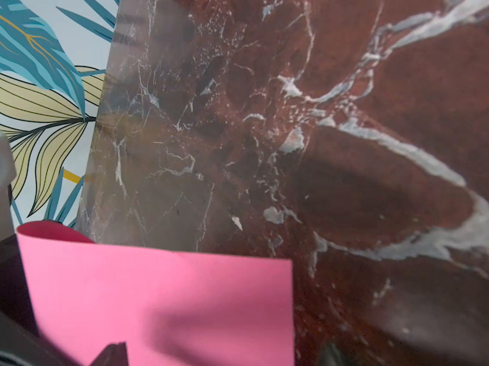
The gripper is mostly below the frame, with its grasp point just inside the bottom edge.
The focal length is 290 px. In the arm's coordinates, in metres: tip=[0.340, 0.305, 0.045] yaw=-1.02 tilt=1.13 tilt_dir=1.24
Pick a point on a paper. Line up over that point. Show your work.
Paper: pixel (199, 312)
Going straight down, the gripper lands at: (221, 358)
Gap right in the picture ≈ 0.005 m, after correcting for the viewing angle (in raw pixels, the point is left of the landing spot)
Gap up in the picture ≈ 0.013 m
Picture right, in the arm's axes = (cos(yaw), sin(yaw)) = (cos(-1.02), sin(-1.02)) = (0.523, -0.852)
Picture up, in the arm's axes = (-sin(yaw), cos(yaw)) = (0.852, 0.523)
Move = gap right × picture right + gap up × picture up = 0.005 × (0.523, -0.852) + 0.013 × (0.852, 0.523) = (0.014, 0.003) m
Goal = tip + move = (0.340, 0.305) + (0.014, 0.003) = (0.354, 0.308) m
Length of the move = √(0.014² + 0.003²) = 0.014 m
Lined up to begin with (within 0.02 m)? 0.014 < 0.02, so yes
